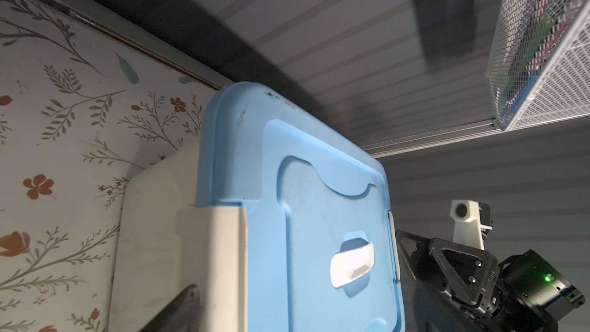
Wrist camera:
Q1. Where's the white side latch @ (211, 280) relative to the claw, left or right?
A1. left

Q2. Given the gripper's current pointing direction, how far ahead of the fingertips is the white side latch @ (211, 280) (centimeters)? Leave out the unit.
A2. 1.1

